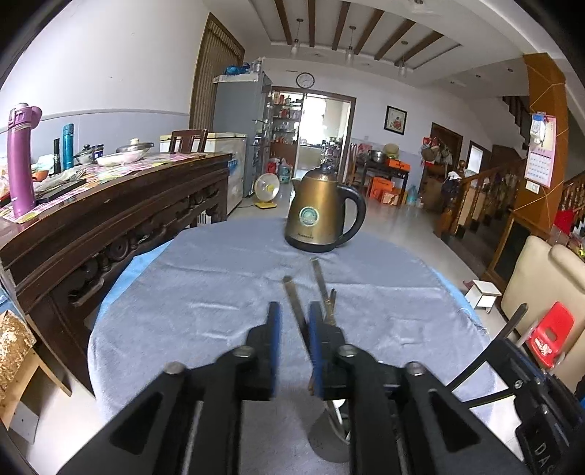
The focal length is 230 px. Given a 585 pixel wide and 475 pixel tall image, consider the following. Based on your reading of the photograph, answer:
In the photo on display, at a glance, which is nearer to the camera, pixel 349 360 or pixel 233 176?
pixel 349 360

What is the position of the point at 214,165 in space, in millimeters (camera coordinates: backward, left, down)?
(-799, 307, -336)

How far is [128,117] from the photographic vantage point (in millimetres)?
1123

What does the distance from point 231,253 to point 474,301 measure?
180.3 cm

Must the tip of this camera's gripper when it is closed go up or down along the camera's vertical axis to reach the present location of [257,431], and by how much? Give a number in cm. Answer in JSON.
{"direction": "down", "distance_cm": 17.6}

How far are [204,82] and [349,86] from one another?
3.00m

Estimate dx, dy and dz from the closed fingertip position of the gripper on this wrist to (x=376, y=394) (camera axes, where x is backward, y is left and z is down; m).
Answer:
(0.077, -0.025, 0.008)

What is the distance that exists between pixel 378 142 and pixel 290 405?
15.981 ft

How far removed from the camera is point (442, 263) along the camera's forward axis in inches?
80.83

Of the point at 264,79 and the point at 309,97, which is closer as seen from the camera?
the point at 264,79

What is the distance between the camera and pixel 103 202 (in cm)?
30.5

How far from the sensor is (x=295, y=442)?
189 mm

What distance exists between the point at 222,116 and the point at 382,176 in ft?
10.12

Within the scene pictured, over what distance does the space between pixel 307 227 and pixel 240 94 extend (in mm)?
2768

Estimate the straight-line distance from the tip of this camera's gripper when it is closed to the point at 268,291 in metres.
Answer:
0.31

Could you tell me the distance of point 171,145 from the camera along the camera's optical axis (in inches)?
51.69

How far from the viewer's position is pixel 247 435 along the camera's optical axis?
191 mm

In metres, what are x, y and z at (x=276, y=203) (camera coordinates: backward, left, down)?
(-2.933, 0.203, -0.627)

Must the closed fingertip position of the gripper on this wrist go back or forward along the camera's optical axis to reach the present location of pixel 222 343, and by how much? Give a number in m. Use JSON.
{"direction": "forward", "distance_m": 0.178}

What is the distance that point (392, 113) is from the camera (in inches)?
145.66

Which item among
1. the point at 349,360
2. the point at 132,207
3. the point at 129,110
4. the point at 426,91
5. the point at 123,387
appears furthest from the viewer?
the point at 426,91

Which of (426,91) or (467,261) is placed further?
(426,91)

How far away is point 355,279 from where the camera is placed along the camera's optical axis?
507mm

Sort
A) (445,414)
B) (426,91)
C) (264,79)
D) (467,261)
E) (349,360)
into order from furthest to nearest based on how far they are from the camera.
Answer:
1. (426,91)
2. (264,79)
3. (467,261)
4. (349,360)
5. (445,414)

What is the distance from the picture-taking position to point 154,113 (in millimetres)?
1416

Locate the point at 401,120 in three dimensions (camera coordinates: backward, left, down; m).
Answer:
(-3.742, -2.294, -2.742)

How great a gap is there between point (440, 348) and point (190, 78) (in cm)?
284.8
